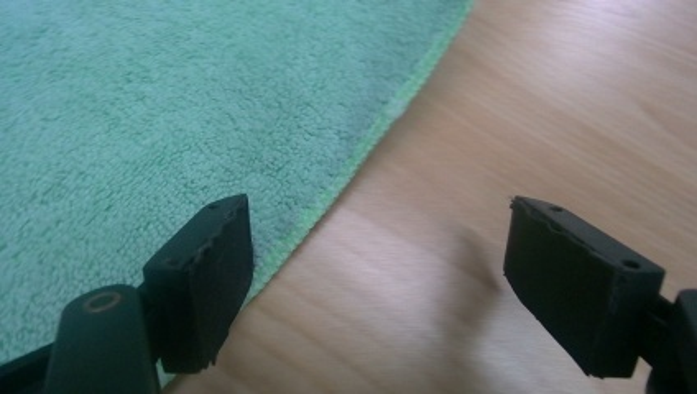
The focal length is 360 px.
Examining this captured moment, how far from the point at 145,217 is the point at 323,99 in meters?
0.067

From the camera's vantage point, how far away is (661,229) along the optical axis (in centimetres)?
12.0

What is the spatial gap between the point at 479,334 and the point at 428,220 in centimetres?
3.6

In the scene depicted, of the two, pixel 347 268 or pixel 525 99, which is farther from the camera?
pixel 525 99

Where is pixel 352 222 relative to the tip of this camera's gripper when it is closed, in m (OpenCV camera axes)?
(-0.007, 0.002, 0.000)

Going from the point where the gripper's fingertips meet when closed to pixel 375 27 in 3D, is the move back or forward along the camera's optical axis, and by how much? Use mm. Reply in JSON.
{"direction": "forward", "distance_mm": 30}

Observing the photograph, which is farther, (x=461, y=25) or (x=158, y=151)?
(x=461, y=25)

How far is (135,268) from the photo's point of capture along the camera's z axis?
0.299ft

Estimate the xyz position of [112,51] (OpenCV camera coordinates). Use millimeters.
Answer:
(-86, -53, 130)

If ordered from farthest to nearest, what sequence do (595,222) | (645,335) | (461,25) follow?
1. (461,25)
2. (595,222)
3. (645,335)

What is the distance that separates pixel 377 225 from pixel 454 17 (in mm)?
94

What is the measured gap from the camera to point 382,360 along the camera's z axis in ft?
0.323

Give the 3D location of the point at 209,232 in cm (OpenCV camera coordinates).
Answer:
(-2.9, 0.7, 7.4)

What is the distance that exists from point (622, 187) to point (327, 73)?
112 millimetres

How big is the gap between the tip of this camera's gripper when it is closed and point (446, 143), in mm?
39

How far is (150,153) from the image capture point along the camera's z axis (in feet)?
0.352

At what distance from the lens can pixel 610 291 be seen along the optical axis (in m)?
0.061

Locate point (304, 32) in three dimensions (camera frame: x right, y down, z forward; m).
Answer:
(-0.017, -0.065, 0.140)

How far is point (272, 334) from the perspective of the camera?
98 mm

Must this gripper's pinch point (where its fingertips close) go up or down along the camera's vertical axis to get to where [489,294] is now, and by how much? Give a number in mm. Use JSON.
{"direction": "down", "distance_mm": 23}

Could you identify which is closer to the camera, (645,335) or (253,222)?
(645,335)

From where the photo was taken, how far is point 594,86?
142 mm

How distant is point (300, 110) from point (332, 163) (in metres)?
0.024

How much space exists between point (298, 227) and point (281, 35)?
8.1 centimetres

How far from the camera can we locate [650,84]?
144 millimetres

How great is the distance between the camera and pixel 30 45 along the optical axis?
0.407ft

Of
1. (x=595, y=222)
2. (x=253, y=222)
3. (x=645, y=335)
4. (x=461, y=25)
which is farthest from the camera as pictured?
(x=461, y=25)
